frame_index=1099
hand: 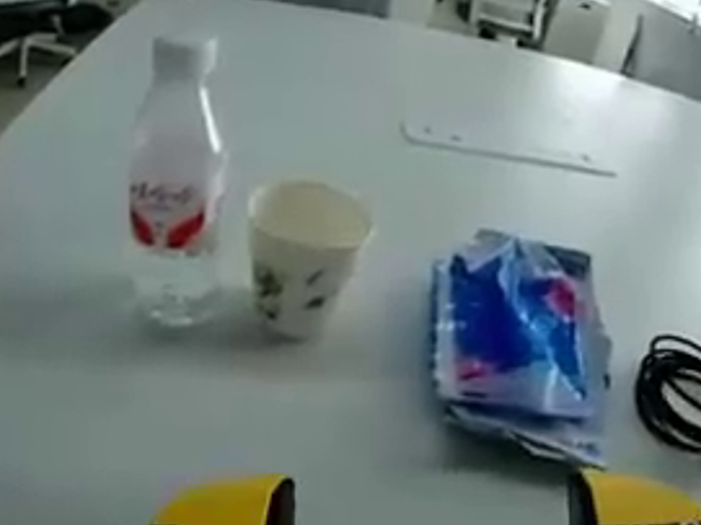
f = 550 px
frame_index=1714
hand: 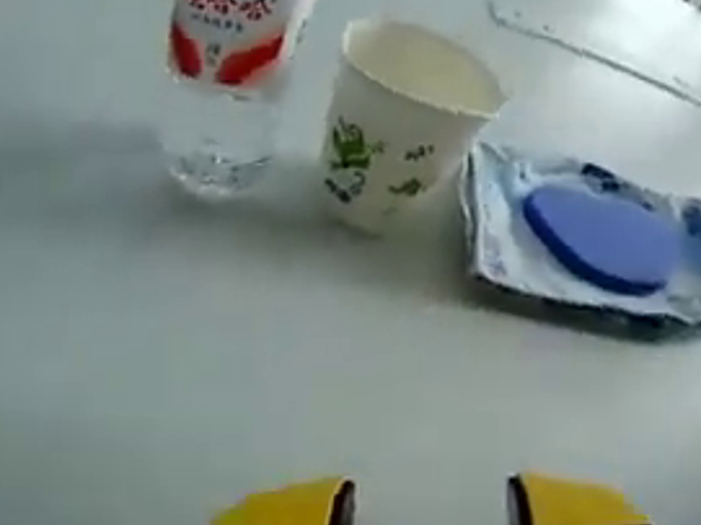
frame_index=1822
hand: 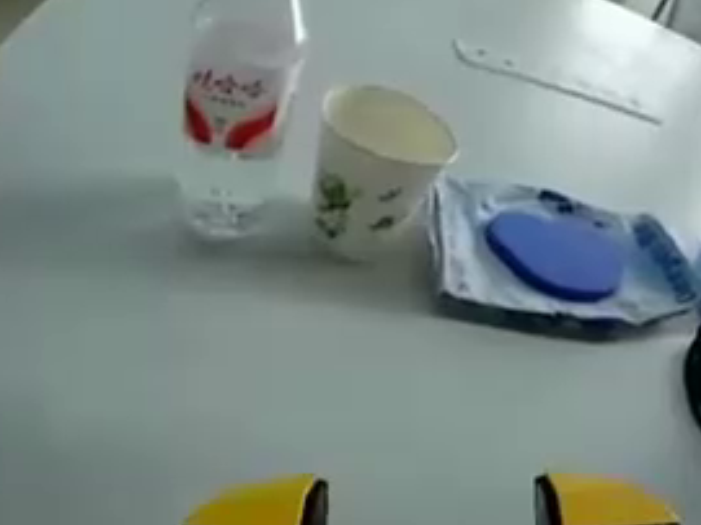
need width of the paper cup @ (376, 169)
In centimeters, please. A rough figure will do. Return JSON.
{"estimate_cm": 6}
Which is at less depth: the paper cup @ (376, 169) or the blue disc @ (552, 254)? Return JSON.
{"estimate": "paper cup"}
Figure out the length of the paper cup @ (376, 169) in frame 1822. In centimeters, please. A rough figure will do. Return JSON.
{"estimate_cm": 9}
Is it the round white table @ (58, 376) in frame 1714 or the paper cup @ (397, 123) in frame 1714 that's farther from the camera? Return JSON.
{"estimate": "paper cup"}
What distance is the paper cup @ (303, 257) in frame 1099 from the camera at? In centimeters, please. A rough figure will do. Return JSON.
{"estimate_cm": 29}
